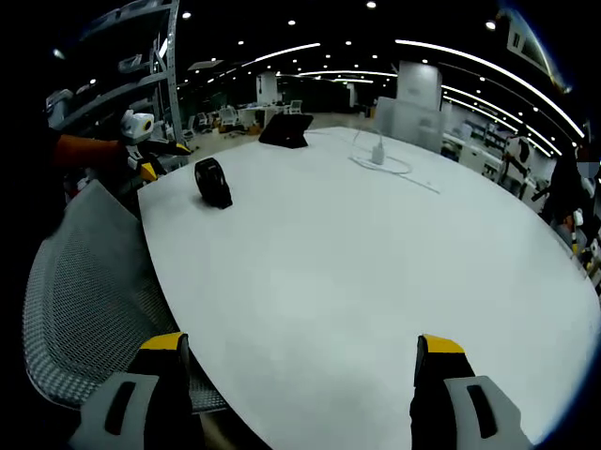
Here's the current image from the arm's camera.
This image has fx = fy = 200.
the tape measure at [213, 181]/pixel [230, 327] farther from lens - the tape measure at [213, 181]
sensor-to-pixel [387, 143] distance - 0.758 m
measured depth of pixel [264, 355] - 0.161 m
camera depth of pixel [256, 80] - 3.895 m
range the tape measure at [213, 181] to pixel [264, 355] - 0.307 m
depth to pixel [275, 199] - 0.370 m
